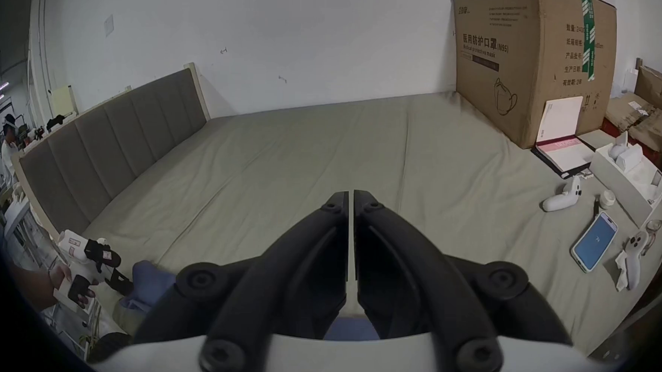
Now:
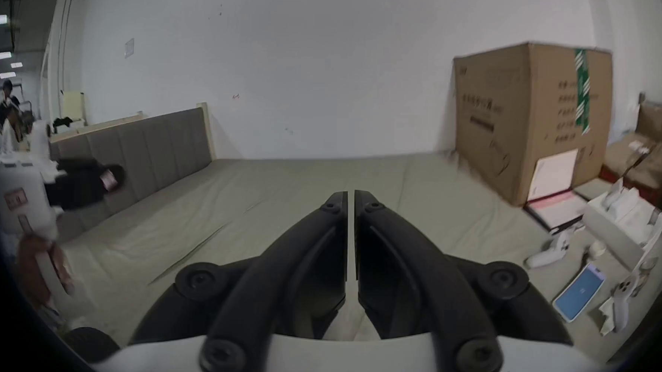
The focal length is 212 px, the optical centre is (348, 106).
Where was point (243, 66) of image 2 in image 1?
[228, 18]
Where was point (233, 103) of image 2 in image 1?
[222, 58]
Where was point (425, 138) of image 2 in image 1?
[424, 78]
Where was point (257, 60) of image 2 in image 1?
[243, 10]
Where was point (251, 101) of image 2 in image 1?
[240, 53]
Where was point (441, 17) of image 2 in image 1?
out of view
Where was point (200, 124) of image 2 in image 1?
[189, 85]
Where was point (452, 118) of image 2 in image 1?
[452, 59]
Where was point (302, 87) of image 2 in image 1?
[293, 32]
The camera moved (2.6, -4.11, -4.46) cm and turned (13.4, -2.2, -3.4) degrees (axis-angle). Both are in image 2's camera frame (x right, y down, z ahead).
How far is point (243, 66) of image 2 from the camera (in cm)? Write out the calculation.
In image 1: (228, 18)
Lens distortion: too large to triangulate
Depth by eye ≈ 114.5 cm
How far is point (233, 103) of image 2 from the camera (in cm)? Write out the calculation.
In image 1: (222, 58)
Lens distortion: too large to triangulate
Depth by eye ≈ 118.0 cm
